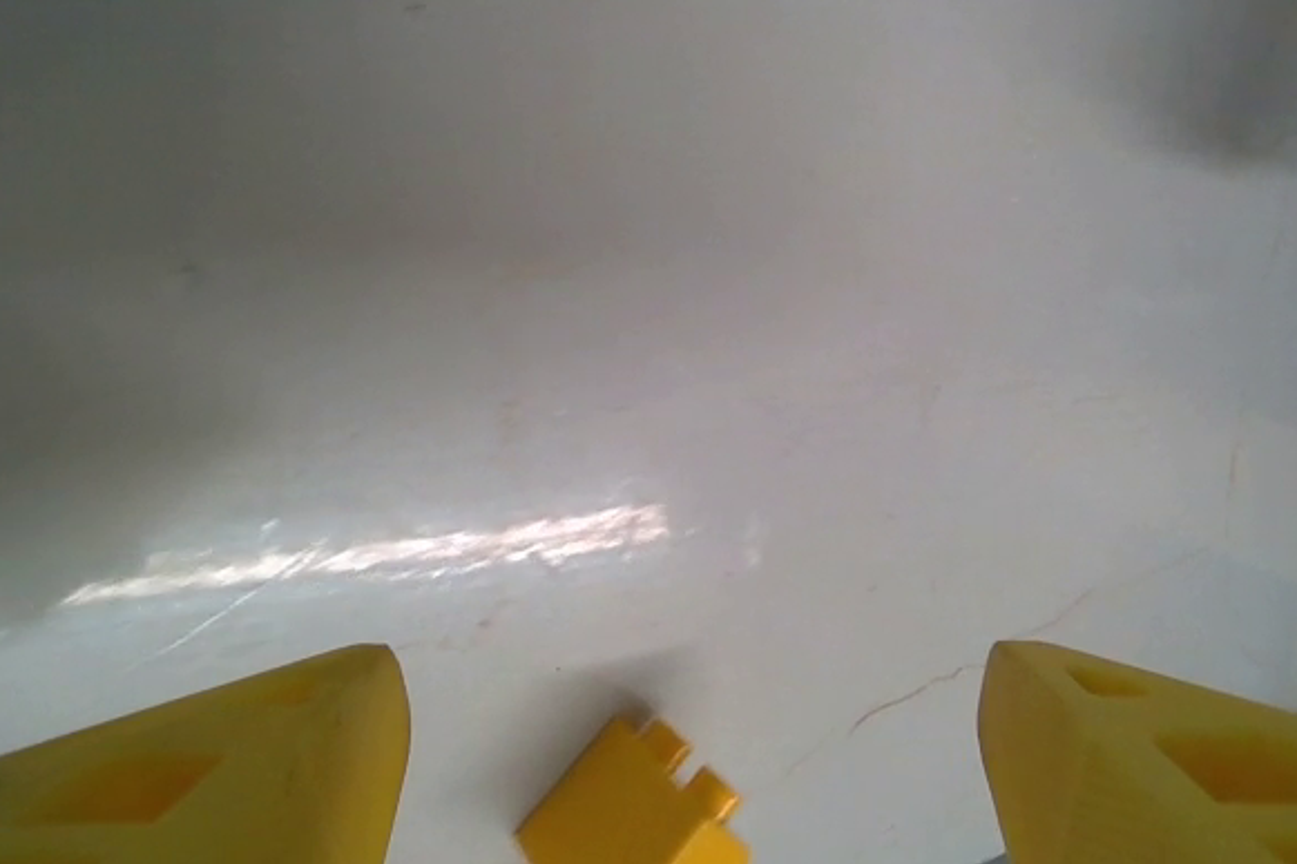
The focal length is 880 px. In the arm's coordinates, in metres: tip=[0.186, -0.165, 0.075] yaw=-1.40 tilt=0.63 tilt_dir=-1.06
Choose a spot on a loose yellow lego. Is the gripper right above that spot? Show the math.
Loose yellow lego: at (632, 847)
Spot straight below the gripper: (474, 503)
Offset right in the picture ≈ 0.014 m
Offset up in the picture ≈ -0.059 m
Picture right, in the arm's axes = (cos(yaw), sin(yaw)) = (cos(-1.40), sin(-1.40)) = (0.170, -0.985)
Picture up, in the arm's axes = (-sin(yaw), cos(yaw)) = (0.985, 0.170)
Move = offset right · picture right + offset up · picture up = 0.014 · (0.170, -0.985) + (-0.059) · (0.985, 0.170) = (-0.056, -0.024) m
Target = tip + move = (0.186, -0.165) + (-0.056, -0.024) = (0.130, -0.189) m
Distance to move = √((-0.056)² + (-0.024)²) = 0.061 m
Lined up (within 0.02 m)? 0.061 ≥ 0.02, so no
